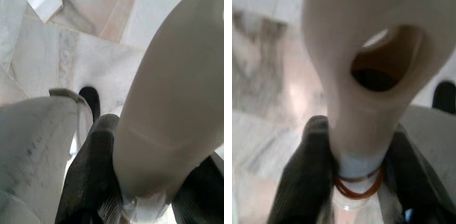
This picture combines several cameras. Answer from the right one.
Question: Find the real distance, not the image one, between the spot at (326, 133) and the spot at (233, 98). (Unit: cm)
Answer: 66.6 centimetres.

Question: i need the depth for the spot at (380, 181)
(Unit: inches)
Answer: 2.8 inches.

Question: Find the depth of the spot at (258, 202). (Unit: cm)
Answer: 70.5 centimetres.

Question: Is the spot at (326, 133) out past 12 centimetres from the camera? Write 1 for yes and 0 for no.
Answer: 0

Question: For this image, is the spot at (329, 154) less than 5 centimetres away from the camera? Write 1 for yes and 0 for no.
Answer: 0

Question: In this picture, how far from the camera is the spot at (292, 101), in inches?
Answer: 24.5 inches.

